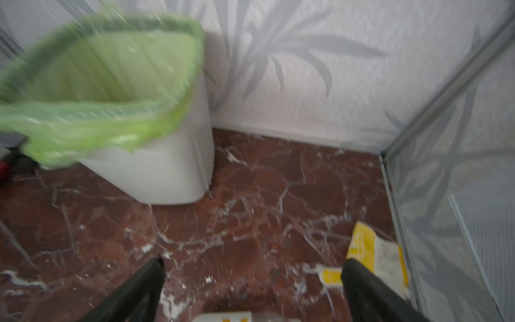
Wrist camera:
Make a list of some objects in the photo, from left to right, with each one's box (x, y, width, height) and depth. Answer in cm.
1. green plastic bag: [0, 14, 204, 155]; 35.9 cm
2. white trash bin: [79, 72, 135, 133]; 31.7 cm
3. yellow and white packet: [318, 221, 92, 78]; 37.9 cm

